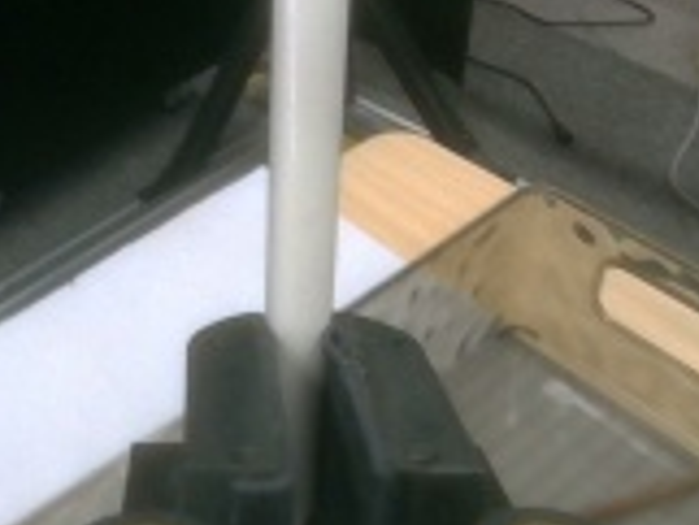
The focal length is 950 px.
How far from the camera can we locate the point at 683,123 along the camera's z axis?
1714 mm

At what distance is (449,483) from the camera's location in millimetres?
77

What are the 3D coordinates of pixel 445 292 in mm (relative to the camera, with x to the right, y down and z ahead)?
(35, 12, 368)

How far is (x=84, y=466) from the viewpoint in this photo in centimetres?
36.8

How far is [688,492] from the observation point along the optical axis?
35.8 cm

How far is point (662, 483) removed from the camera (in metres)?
0.361

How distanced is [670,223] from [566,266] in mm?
1223

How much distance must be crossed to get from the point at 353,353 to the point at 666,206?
1548mm

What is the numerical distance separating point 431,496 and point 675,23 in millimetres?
2026

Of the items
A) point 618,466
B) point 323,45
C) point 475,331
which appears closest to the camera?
point 323,45

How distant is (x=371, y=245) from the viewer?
1.517 feet

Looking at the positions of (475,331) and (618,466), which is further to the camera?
(475,331)

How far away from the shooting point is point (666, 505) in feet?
1.160

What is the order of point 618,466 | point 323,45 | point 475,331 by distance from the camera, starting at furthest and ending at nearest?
point 475,331, point 618,466, point 323,45

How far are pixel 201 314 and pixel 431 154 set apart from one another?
180 millimetres

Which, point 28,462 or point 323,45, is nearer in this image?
point 323,45

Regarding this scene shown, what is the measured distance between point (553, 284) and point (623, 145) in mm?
1350

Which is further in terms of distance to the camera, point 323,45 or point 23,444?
point 23,444

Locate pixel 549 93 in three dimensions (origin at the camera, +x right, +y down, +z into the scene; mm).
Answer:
(350, -301, 1795)

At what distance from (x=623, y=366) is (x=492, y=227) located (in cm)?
7.8

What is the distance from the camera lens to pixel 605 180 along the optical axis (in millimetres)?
1614

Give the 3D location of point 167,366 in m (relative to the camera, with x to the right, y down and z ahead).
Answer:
(-0.081, 0.046, 0.407)

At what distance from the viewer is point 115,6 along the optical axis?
140.4cm
